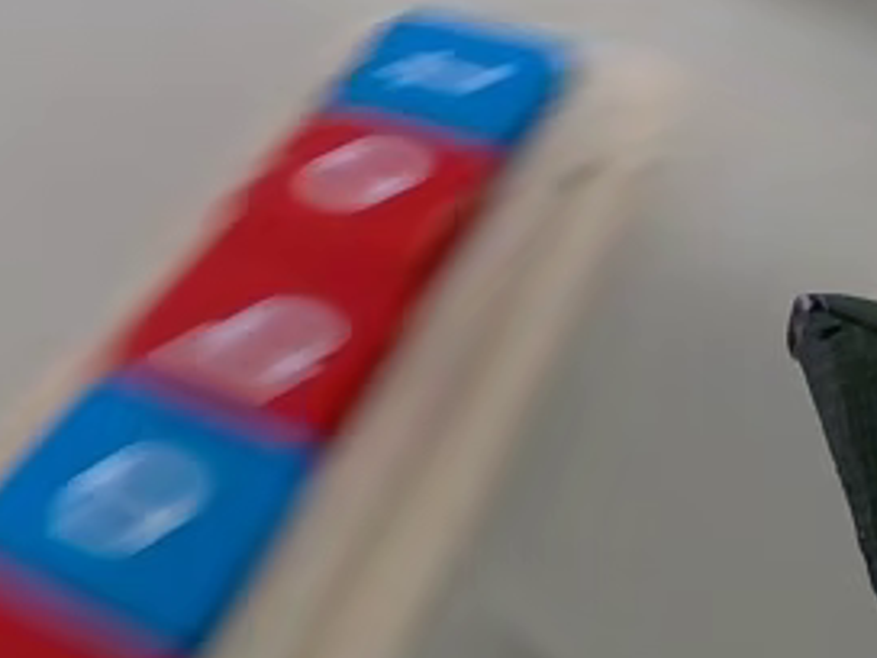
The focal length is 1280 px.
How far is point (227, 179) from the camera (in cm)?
20.8
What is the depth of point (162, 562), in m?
0.144
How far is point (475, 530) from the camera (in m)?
0.153
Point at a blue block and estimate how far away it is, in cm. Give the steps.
Location: (143, 504)
Endpoints: (32, 448), (259, 556)
Size in the image = sqrt((259 - 32)^2 + (556 - 448)^2) = 251 px
Real size: about 3.1 cm
Depth = focal length * real size / size in the image = 1280 * 3.1 / 251 = 15.8 cm
